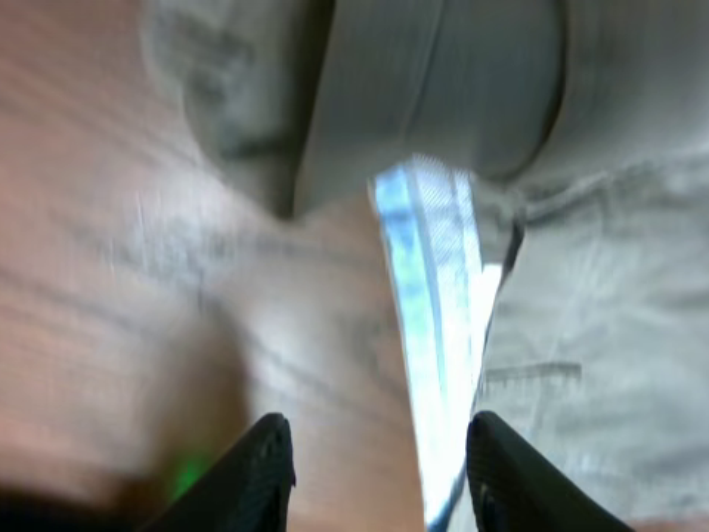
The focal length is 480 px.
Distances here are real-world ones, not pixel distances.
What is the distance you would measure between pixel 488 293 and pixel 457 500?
145mm

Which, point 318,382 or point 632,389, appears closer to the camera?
point 318,382

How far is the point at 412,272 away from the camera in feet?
0.717

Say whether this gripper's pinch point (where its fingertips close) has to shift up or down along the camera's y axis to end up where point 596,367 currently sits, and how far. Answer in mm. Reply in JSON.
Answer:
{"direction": "down", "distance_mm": 21}

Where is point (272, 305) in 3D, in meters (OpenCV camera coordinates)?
(-0.037, 0.018, 0.221)

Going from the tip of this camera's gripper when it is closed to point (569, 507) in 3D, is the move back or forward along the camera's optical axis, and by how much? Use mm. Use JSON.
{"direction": "back", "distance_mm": 38}

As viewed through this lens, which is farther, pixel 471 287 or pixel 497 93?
pixel 471 287

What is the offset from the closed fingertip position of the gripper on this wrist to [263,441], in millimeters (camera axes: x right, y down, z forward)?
(-19, -5, -16)

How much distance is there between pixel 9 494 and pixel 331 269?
207 millimetres

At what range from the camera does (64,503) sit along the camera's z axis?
10.23 inches

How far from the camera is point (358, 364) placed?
239mm

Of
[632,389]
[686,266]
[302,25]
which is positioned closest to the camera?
[302,25]

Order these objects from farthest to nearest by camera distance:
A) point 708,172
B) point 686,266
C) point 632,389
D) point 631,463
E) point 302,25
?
point 631,463 → point 632,389 → point 686,266 → point 708,172 → point 302,25

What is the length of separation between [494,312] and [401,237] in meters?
0.063

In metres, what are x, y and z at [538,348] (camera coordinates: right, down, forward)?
(0.096, 0.043, 0.245)

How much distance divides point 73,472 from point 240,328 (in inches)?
4.82

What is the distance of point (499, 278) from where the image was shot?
223 millimetres

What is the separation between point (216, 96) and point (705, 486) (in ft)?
1.242

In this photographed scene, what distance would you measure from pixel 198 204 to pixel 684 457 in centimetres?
32.5

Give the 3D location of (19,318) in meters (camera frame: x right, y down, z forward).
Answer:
(-0.144, 0.023, 0.213)

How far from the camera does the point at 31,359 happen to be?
0.729 ft

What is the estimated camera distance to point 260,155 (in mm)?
192

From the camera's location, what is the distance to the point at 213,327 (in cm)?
22.3

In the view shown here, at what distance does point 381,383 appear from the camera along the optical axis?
246 millimetres

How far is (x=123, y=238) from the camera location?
202mm

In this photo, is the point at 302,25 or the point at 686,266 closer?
the point at 302,25

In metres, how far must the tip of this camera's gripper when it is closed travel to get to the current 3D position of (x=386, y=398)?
0.159
